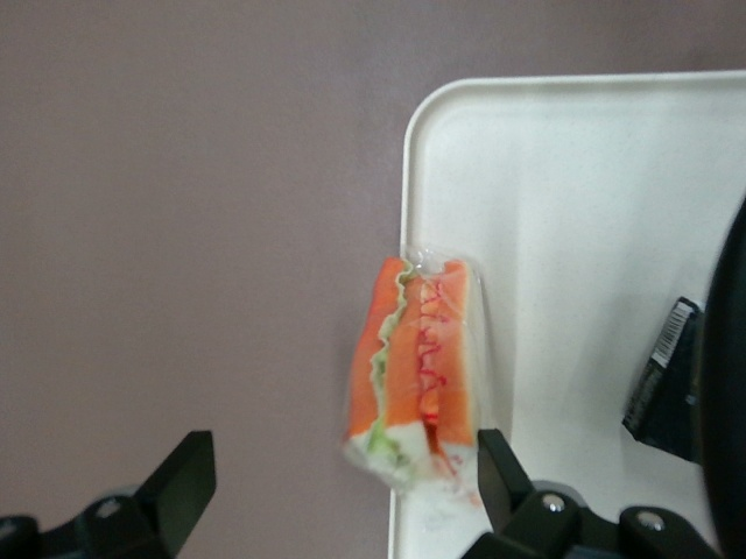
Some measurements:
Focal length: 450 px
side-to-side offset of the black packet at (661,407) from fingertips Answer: 14.4 cm right
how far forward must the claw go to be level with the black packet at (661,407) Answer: 5.6 cm
